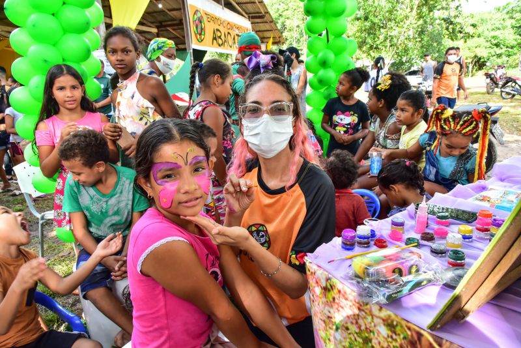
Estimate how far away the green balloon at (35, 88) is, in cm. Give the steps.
Edge pixels: (40, 74), (37, 101)
Physical size ≈ 25.7 cm
Apparent size = √((40 − 37)² + (101 − 74)²) = 27 px
Focal length ≈ 320 px
Depth = focal length × physical size ÷ apparent size = 320 × 25.7 ÷ 27 = 304.6 cm
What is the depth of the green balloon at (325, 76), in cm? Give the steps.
Edge pixels: (316, 77), (336, 77)
Physical size ≈ 32.7 cm
Apparent size = 336 − 316 = 20 px
Depth = focal length × physical size ÷ apparent size = 320 × 32.7 ÷ 20 = 523.2 cm
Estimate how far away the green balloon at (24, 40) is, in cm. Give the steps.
Edge pixels: (10, 33), (27, 52)
Physical size ≈ 25.5 cm
Apparent size = √((27 − 10)² + (52 − 33)²) = 25 px
Depth = focal length × physical size ÷ apparent size = 320 × 25.5 ÷ 25 = 326.4 cm
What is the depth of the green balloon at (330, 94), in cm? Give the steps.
Edge pixels: (323, 96), (335, 89)
Physical size ≈ 24.0 cm
Apparent size = √((335 − 323)² + (96 − 89)²) = 14 px
Depth = focal length × physical size ÷ apparent size = 320 × 24.0 ÷ 14 = 548.6 cm
